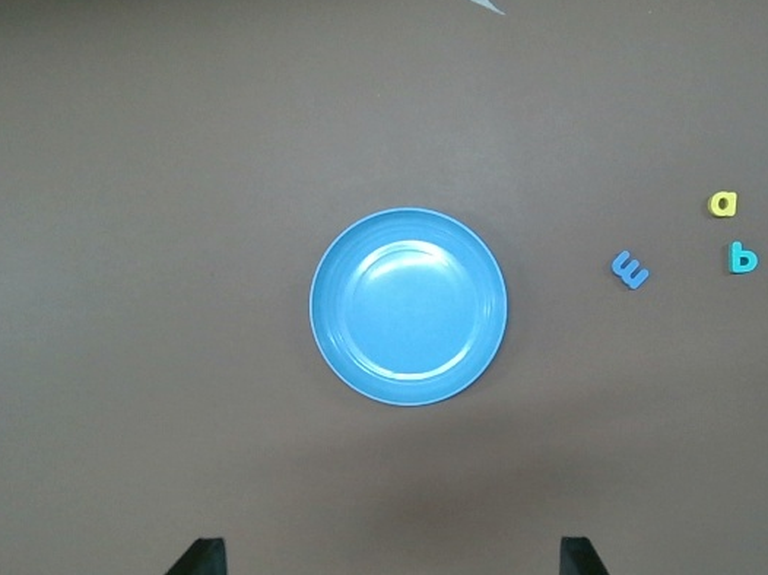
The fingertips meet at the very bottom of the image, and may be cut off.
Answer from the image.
Straight-line range from the fingertips to the blue plate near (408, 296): forty-three centimetres.
